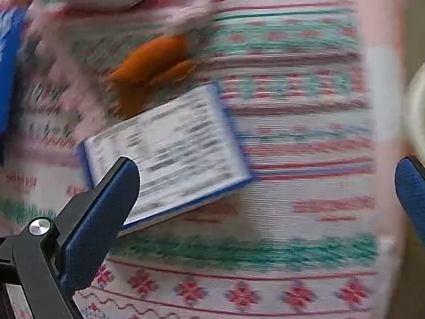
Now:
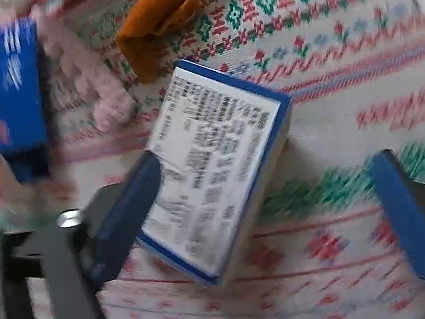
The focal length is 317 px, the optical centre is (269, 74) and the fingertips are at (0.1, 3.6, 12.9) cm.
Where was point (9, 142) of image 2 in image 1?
out of view
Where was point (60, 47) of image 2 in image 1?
[53, 53]
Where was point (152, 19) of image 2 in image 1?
[147, 69]
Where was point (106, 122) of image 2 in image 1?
[81, 139]
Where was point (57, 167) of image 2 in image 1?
[13, 159]
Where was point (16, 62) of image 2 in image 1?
out of view
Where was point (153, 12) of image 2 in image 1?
[149, 64]
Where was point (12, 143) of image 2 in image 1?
out of view
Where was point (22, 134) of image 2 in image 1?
out of view
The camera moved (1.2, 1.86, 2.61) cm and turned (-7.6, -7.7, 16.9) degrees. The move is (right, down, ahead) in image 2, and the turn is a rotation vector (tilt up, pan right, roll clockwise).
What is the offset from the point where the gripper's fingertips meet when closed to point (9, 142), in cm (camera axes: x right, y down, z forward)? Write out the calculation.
Match in image 1: out of view, so can't triangulate
Depth by eye ≈ 14.9 cm
Right of the camera ≈ -16.7 cm
Down from the camera ≈ 4.4 cm
Offset = (right, down, depth) - fingertips = (-16.7, 4.4, 14.9) - (0.1, 3.6, 12.9) = (-16.8, 0.8, 2.0) cm
Is that point where the fingertips would close? no
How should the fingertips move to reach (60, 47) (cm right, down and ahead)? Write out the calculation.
Match in image 1: (53, 53)
Lens distortion: large, but it has little effect on this depth
Without the rotation = (53, 53) rotated by (7.6, 7.7, -16.9) degrees = (106, 68)
Shift in x = 106 - 60 = 46 px
Pixels from centre = 106 - 269 = -163 px
Depth = (focal length · move right - pixels from centre · move ahead) / shift = (317 · 1.2 - (-163) · 2.61) / 46 = (380.4 - (-425.43)) / 46 = 805.83 / 46 = 17.5 cm
Right of the camera ≈ -13.8 cm
Down from the camera ≈ -1.7 cm
Offset = (right, down, depth) - fingertips = (-13.8, -1.7, 17.5) - (0.1, 3.6, 12.9) = (-13.9, -5.3, 4.6) cm
Is that point where the fingertips would close? no
